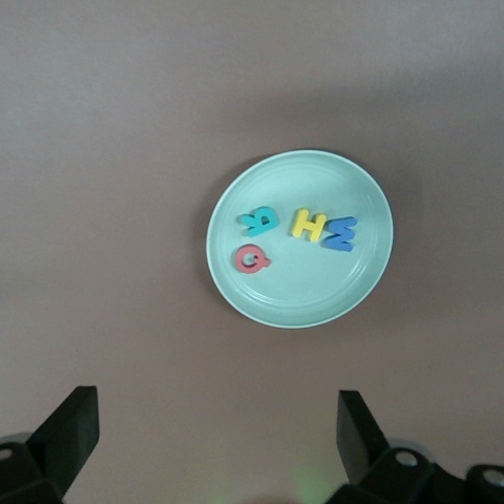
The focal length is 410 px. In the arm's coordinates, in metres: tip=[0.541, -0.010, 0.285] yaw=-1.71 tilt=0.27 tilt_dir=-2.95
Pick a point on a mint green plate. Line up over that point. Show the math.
Mint green plate: pixel (312, 282)
Where the gripper would land: (210, 230)
Gap right in the image ≈ 0.114 m
Gap up in the image ≈ -0.075 m
Image right, in the arm's axes = (cos(yaw), sin(yaw)) = (cos(-1.71), sin(-1.71)) = (-0.139, -0.990)
Image up, in the arm's axes = (-sin(yaw), cos(yaw)) = (0.990, -0.139)
Move = gap right · image right + gap up · image up = 0.114 · (-0.139, -0.990) + (-0.075) · (0.990, -0.139) = (-0.090, -0.102) m
Goal = tip + move = (0.541, -0.010) + (-0.090, -0.102) = (0.451, -0.112) m
Distance to move = √((-0.090)² + (-0.102)²) = 0.136 m
Lined up before the move (within 0.02 m)? 0.136 ≥ 0.02, so no
